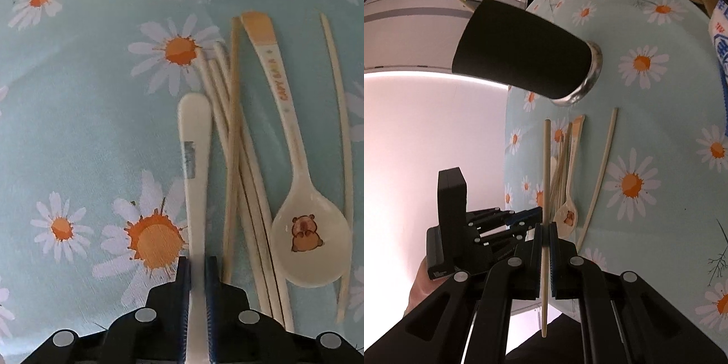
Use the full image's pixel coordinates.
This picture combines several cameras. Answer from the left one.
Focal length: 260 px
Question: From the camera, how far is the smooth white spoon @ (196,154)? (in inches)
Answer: 5.1in.

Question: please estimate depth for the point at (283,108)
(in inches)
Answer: 4.7in.

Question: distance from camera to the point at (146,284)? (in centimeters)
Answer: 12.7cm.

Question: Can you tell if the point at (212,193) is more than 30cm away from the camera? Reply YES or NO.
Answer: NO.

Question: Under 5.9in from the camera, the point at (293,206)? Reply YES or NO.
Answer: YES.

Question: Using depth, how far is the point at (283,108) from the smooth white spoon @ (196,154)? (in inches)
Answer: 1.9in.

